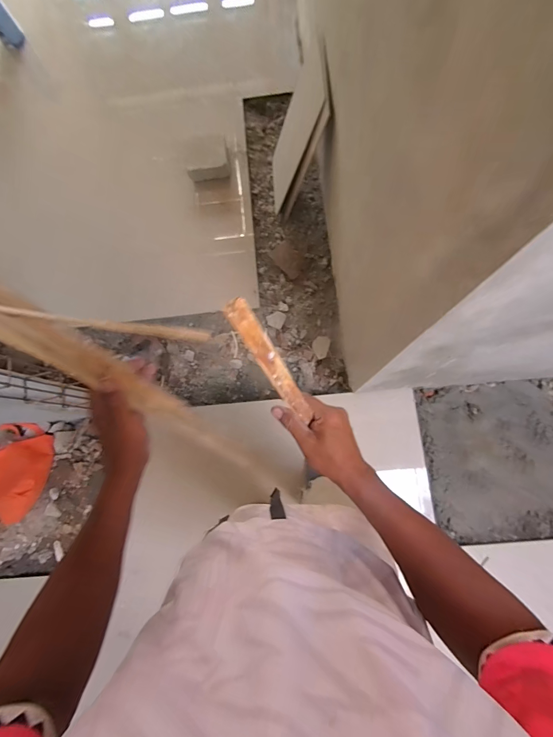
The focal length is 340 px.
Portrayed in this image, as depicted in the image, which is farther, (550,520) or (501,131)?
(550,520)

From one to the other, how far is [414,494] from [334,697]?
120.7 centimetres

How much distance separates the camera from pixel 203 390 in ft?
4.99

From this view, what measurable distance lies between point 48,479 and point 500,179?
5.567 feet

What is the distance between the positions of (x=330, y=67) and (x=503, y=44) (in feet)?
3.40

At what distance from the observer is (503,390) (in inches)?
53.30

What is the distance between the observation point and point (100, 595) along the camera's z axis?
38.2 centimetres

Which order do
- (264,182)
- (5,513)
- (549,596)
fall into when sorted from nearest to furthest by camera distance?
(549,596) < (5,513) < (264,182)

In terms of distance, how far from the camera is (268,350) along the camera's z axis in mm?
360

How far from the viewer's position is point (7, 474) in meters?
1.29

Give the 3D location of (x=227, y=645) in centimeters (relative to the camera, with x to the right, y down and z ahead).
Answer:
(-3.8, 21.6, 26.3)

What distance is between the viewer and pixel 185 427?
52.8 centimetres

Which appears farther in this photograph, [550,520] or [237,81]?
[237,81]

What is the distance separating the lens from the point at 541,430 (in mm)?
1317

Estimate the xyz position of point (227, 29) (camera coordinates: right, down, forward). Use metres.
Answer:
(-0.290, -1.996, 1.981)

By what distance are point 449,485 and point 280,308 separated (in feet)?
3.34

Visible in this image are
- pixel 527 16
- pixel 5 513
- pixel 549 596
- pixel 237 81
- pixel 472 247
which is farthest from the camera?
pixel 237 81

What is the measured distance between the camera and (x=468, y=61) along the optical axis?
14.87 inches

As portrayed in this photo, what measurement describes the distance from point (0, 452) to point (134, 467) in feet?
4.50

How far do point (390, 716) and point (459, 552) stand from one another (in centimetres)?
20.9

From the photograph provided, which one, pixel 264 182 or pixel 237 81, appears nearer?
pixel 264 182

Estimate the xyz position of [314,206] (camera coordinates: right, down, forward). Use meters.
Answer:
(0.185, -0.792, 1.649)

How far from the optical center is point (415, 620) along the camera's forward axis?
0.36 m
